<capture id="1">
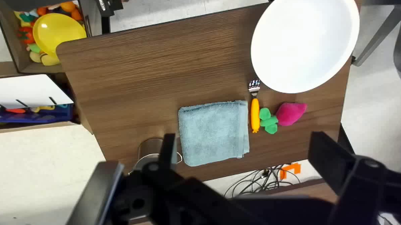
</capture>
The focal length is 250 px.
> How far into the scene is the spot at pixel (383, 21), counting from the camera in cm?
127.6 cm, roughly.
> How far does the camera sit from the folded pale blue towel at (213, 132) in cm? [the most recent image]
About 60.7 cm from the camera.
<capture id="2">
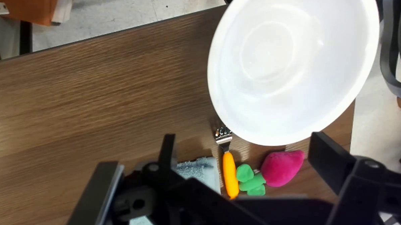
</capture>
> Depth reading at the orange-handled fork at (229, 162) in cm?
Somewhere near 37.5 cm.
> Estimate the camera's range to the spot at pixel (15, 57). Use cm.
Looks like 25.9 cm.
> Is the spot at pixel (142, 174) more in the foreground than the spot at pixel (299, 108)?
Yes
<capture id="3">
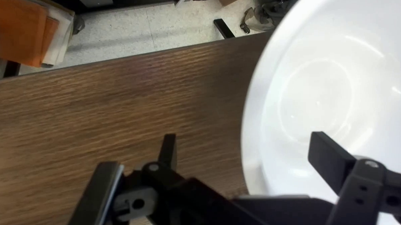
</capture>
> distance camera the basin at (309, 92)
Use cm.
20.0 cm from the camera.
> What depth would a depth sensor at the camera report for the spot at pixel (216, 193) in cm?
Roughly 9.0 cm from the viewpoint.
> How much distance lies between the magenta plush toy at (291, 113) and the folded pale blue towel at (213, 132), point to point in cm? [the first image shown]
Roughly 19.1 cm in a straight line.
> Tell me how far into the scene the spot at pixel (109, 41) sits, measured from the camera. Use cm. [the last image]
The depth is 82.5 cm.
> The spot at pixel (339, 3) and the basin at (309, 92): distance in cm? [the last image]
Straight line: 6.9 cm.
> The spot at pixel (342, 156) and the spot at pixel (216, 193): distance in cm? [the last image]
They're about 7.9 cm apart.
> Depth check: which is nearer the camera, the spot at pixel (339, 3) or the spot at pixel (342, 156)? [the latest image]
The spot at pixel (342, 156) is closer to the camera.
